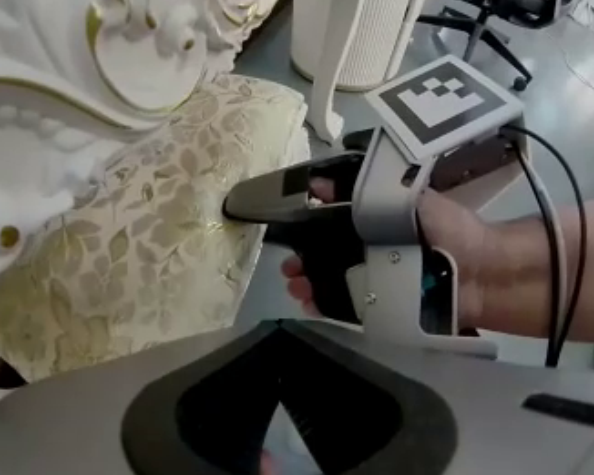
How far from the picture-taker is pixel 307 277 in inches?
7.58

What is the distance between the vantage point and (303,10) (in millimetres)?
640

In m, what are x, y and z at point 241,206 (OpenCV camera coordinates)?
(-0.038, -0.021, 0.186)

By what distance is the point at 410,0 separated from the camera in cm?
57.5

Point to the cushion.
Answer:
(133, 237)

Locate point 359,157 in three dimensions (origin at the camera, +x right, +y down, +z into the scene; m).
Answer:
(0.036, -0.045, 0.151)

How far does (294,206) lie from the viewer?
162 millimetres

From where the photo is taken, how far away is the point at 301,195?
0.161m

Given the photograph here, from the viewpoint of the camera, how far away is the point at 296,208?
16.2cm

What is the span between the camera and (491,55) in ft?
3.458

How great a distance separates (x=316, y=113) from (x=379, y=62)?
13.04 inches

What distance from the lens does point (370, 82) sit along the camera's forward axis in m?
0.813
